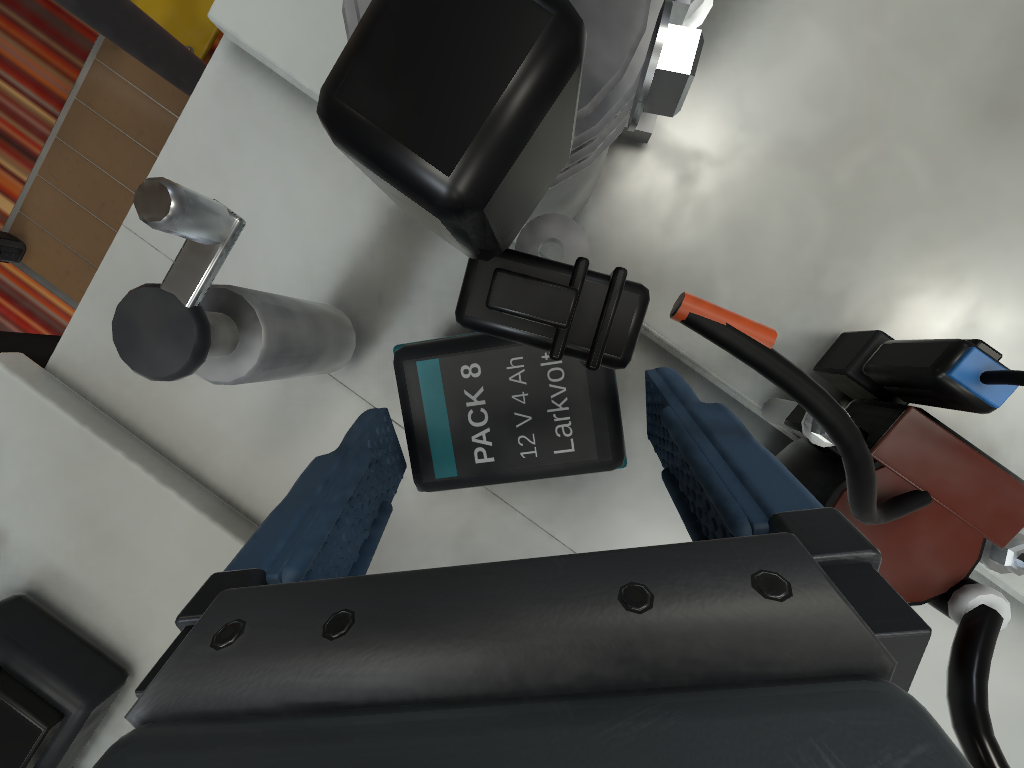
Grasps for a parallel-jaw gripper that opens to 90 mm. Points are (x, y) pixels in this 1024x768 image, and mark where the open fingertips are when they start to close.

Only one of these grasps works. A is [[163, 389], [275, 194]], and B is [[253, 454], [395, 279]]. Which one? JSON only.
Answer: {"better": "A", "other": "misses"}

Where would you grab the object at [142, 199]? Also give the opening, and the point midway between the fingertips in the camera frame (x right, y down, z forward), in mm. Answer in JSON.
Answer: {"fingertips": [[125, 261], [301, 359]], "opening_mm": 60, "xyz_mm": [-88, -22, 118]}

